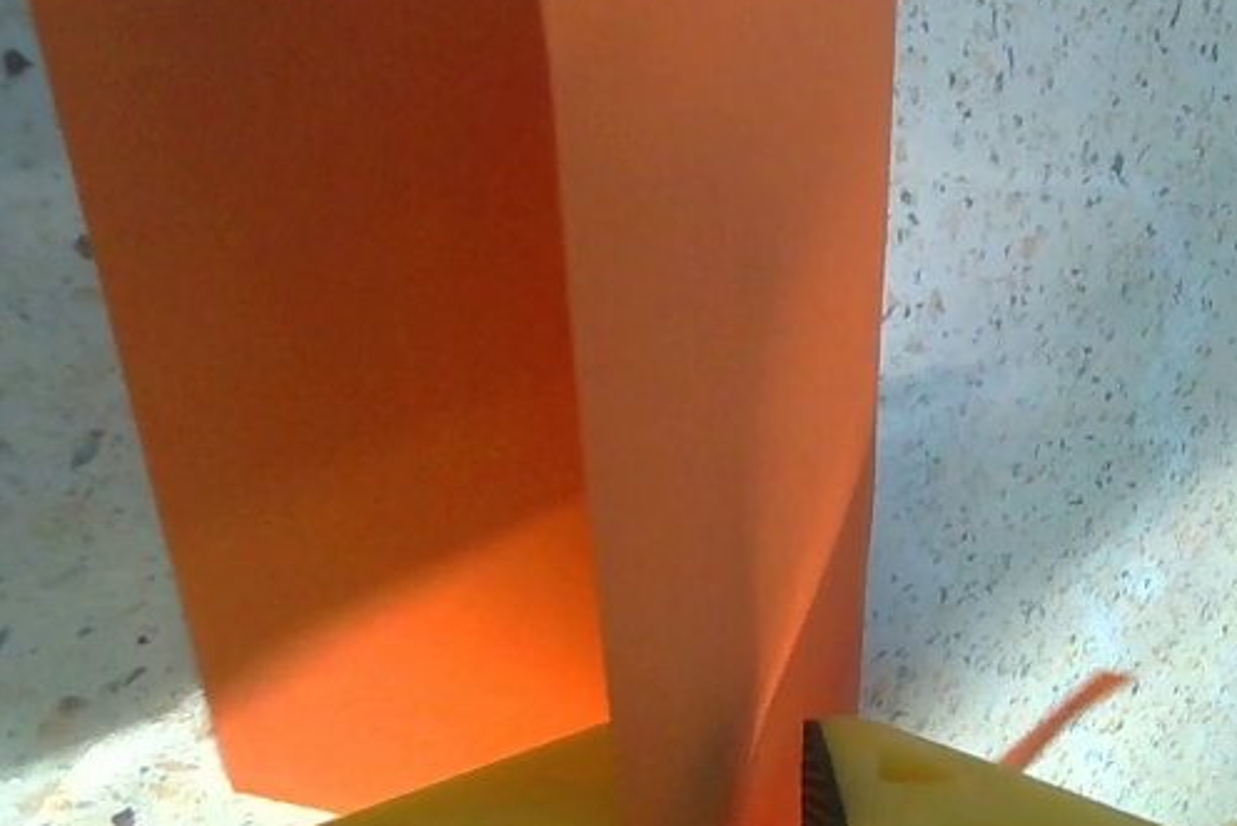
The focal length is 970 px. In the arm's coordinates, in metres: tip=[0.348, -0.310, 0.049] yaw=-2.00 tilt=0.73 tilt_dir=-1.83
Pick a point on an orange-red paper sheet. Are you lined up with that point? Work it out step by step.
Orange-red paper sheet: at (360, 305)
Spot straight below the gripper: (709, 730)
Error right in the picture ≈ -0.019 m
Error up in the picture ≈ 0.042 m
Picture right, in the arm's axes = (cos(yaw), sin(yaw)) = (cos(-2.00), sin(-2.00)) = (-0.416, -0.909)
Picture up, in the arm's axes = (-sin(yaw), cos(yaw)) = (0.909, -0.416)
Move = error right × picture right + error up × picture up = -0.019 × (-0.416, -0.909) + 0.042 × (0.909, -0.416) = (0.046, 0.000) m
New position = tip + move = (0.348, -0.310) + (0.046, 0.000) = (0.394, -0.310) m
Length of the move = √(0.046² + 0.000²) = 0.046 m
Lined up (within 0.02 m)? 0.046 ≥ 0.02, so no
